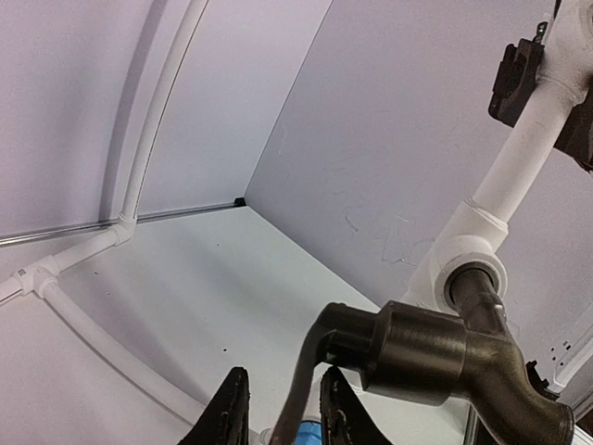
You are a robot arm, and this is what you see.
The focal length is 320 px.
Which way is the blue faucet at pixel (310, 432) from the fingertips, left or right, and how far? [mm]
14 mm to the right
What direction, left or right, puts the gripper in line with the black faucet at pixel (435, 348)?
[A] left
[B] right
[B] right
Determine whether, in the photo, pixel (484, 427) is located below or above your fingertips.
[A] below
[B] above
[A] below
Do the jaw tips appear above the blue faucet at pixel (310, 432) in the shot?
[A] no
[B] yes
[B] yes
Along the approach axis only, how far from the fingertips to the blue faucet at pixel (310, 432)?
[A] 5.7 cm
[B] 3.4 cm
[B] 3.4 cm
